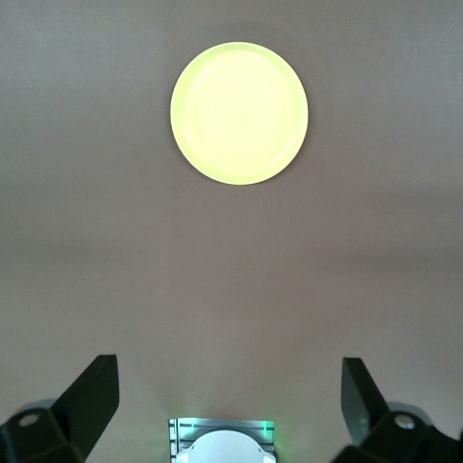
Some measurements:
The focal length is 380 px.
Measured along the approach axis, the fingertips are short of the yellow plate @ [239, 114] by 38.1 centimeters.
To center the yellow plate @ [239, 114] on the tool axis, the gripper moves 1.3 centimeters left and 17.4 centimeters up.
